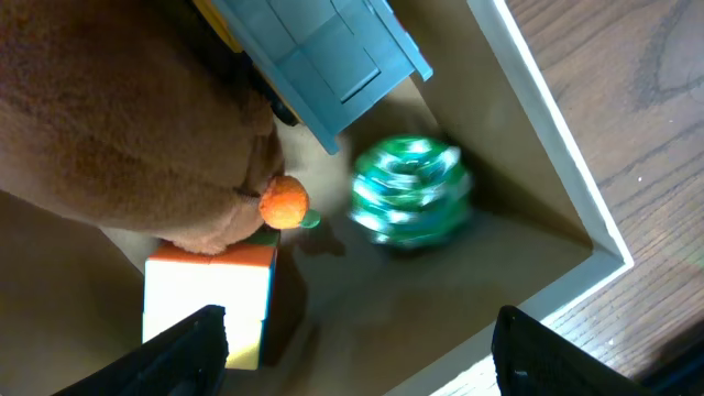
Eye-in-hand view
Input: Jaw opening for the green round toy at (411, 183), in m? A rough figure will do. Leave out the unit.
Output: 0.06
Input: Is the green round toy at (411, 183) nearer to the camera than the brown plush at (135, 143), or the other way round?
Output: brown plush
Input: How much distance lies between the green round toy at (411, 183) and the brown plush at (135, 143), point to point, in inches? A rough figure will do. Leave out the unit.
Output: 5
